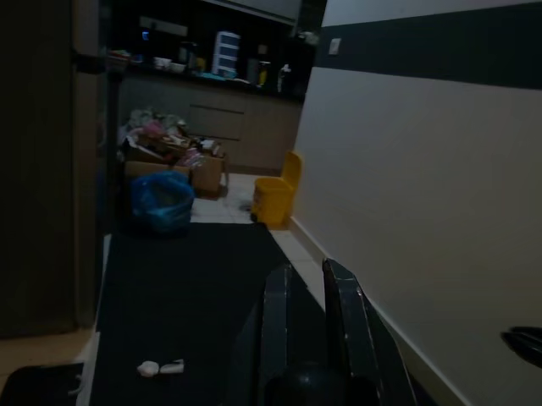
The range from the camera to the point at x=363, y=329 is 8cm.
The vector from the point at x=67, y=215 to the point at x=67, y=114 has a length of 27cm.
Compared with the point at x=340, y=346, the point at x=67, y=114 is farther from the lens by 77cm.
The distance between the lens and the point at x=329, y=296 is 10cm.
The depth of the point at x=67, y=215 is 93cm.
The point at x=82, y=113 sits 86cm from the camera.
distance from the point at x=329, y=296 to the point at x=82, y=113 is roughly 95cm
